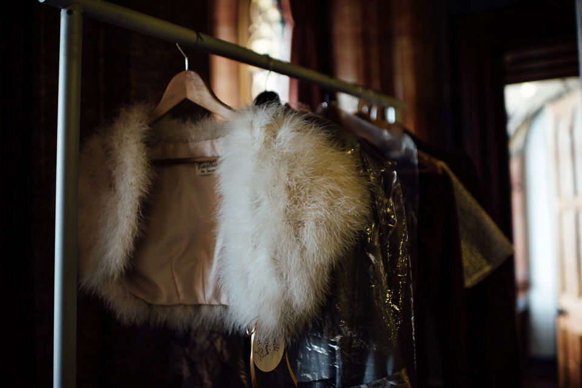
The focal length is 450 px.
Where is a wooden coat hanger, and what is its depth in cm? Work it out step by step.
Position in the image: (194, 94)
Opposite edges: (177, 43), (185, 162)
Span in the image = √((185 - 177)² + (162 - 43)²) = 119 px
Actual span ≈ 22.9 cm
Depth = focal length × actual span / span in the image = 450 × 22.9 / 119 = 86.6 cm
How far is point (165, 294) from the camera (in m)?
0.86
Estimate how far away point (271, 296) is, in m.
0.70
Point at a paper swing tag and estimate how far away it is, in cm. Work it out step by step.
Position in the image: (267, 353)
Opposite edges: (254, 364), (282, 340)
Span in the image = √((282 - 254)² + (364 - 340)²) = 37 px
Actual span ≈ 6.0 cm
Depth = focal length × actual span / span in the image = 450 × 6.0 / 37 = 73.0 cm
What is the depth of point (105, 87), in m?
1.02
